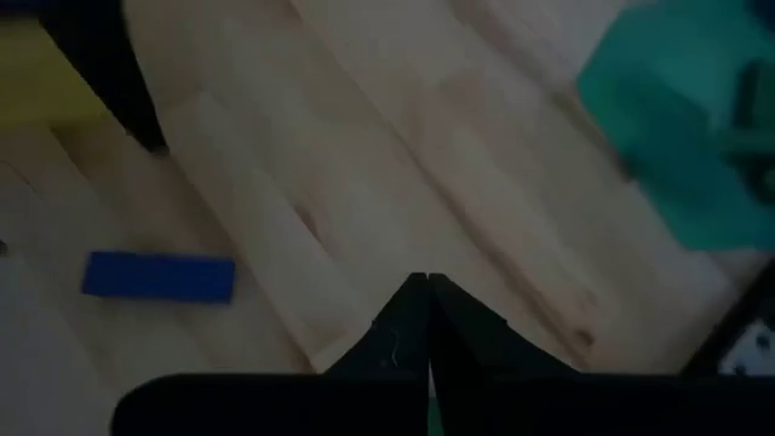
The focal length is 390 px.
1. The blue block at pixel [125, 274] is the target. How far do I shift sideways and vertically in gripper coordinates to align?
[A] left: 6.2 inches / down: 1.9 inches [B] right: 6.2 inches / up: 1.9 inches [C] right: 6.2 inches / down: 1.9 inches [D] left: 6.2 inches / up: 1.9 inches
A
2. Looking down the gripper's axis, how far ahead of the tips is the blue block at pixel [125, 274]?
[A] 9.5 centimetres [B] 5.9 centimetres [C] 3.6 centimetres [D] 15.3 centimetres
A
